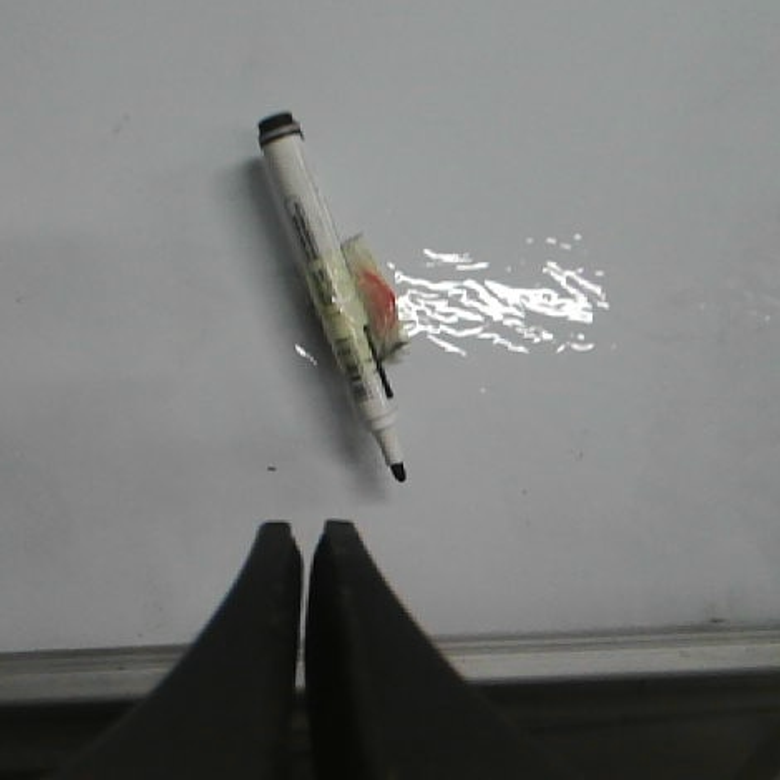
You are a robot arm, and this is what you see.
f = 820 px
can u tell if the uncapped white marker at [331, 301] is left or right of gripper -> right
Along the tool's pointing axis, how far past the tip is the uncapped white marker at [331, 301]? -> about 16.6 cm
